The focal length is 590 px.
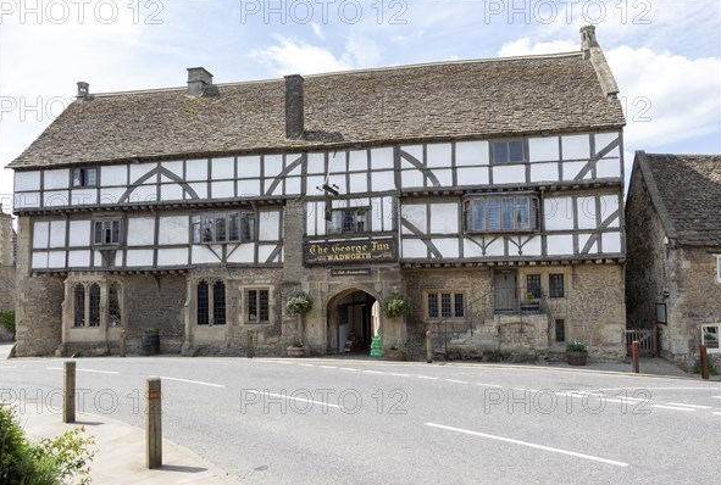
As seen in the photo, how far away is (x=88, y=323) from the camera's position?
26.4 m

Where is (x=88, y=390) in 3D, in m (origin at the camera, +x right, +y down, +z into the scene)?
(-6.99, 3.81, 15.16)

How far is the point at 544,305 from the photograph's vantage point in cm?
2257

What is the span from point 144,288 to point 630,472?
22.9m

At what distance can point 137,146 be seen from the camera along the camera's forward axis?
26521 millimetres

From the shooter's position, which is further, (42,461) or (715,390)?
(715,390)

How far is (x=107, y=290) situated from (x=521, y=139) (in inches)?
737

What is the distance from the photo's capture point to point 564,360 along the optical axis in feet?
72.7

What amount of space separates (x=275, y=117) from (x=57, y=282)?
1270 centimetres

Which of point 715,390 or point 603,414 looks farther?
point 715,390

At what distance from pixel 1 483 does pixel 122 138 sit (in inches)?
980

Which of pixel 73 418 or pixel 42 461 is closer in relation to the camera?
pixel 42 461

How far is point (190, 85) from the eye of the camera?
29.4 m

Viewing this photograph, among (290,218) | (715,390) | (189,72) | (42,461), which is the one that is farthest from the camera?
(189,72)

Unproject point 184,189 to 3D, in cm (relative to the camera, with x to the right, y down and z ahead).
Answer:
(-754, -228, 2530)

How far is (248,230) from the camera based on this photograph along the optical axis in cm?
2490

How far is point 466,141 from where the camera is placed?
22973mm

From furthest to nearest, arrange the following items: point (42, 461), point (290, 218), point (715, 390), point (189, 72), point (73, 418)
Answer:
point (189, 72) > point (290, 218) > point (715, 390) > point (73, 418) > point (42, 461)

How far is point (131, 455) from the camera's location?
9.12m

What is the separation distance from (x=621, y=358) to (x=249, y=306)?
14818mm

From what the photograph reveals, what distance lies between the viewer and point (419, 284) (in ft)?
78.4

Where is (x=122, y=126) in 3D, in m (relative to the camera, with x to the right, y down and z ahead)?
(-11.35, -5.56, 28.13)

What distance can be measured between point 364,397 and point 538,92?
16140 mm
